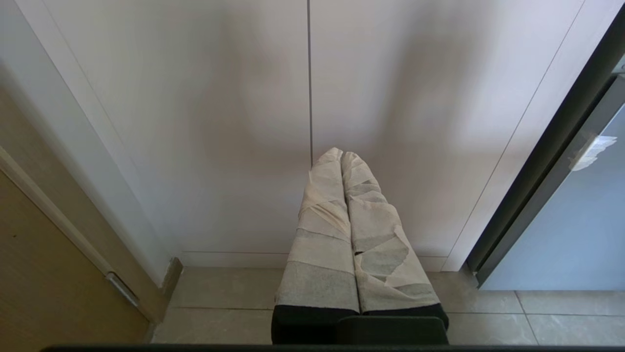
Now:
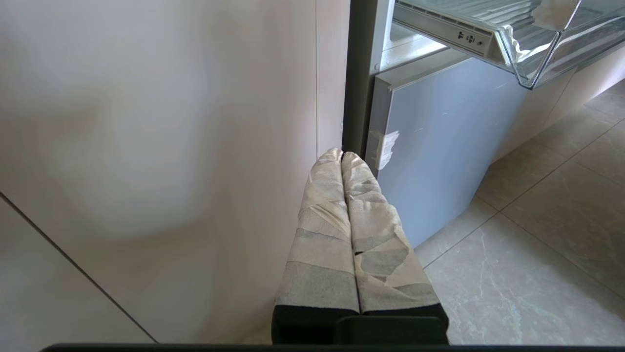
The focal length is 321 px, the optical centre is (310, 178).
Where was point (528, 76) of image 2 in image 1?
out of view
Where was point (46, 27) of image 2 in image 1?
out of view
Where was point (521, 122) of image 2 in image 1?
out of view
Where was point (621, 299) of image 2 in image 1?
out of view
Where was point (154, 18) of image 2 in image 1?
out of view
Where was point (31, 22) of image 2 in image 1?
out of view
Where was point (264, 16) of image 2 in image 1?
out of view
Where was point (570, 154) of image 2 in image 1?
out of view
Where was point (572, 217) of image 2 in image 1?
out of view
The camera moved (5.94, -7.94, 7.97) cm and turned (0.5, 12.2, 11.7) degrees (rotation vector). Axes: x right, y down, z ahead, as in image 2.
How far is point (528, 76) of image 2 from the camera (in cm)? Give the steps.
Same point in image 1: out of view, so can't triangulate
Depth by eye ≈ 45.9 cm
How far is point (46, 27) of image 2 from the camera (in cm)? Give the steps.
Same point in image 1: out of view, so can't triangulate
Depth by eye ≈ 29.8 cm
